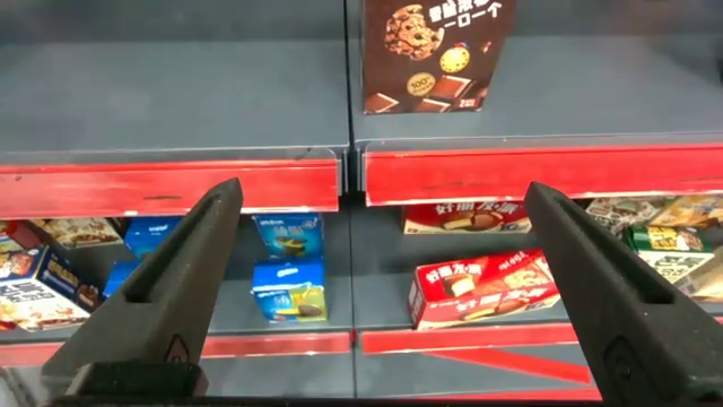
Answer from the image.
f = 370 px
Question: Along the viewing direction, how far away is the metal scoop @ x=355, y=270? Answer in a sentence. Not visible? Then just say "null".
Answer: null

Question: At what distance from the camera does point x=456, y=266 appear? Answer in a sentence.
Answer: The camera is 538 mm from point x=456, y=266.

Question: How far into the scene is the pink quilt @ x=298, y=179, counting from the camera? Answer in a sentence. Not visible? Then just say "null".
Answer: null

